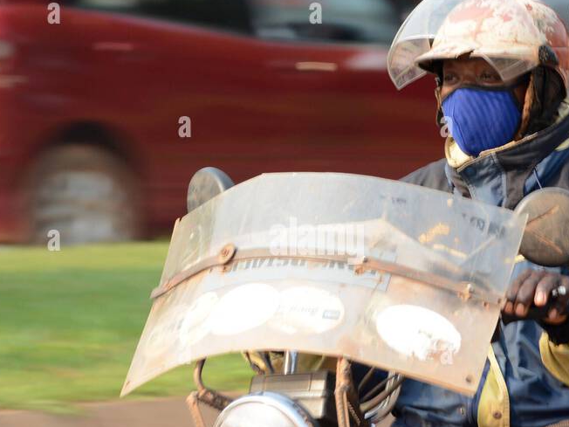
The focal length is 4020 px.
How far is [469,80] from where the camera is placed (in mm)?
6768

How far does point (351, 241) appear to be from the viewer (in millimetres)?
5921

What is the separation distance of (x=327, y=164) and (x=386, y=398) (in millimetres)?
15307

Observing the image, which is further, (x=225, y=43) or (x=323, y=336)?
(x=225, y=43)

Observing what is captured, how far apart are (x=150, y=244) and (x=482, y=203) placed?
1436 centimetres

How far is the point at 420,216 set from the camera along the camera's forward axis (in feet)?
19.6

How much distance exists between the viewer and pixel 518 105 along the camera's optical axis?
6759mm

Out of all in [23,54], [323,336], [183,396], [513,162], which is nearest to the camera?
[323,336]

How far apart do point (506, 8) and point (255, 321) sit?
1.15 meters

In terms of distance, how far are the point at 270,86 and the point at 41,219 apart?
189cm

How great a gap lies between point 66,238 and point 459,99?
1320 cm

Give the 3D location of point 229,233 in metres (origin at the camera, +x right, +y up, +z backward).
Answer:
(-0.08, -0.03, -6.15)

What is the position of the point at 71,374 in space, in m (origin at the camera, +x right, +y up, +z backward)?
(-0.81, -0.61, -15.31)

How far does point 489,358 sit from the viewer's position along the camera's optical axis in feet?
21.3

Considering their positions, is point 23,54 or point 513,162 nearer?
point 513,162

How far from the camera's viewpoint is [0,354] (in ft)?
51.3

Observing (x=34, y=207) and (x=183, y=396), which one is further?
(x=34, y=207)

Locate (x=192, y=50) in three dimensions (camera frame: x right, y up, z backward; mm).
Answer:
(-469, 831, -20506)

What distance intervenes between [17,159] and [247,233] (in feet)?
42.6

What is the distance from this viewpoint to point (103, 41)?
19744 mm

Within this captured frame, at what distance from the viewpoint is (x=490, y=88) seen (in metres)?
6.72

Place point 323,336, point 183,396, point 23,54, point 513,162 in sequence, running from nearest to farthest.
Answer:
point 323,336
point 513,162
point 183,396
point 23,54

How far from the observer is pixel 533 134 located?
22.2 ft
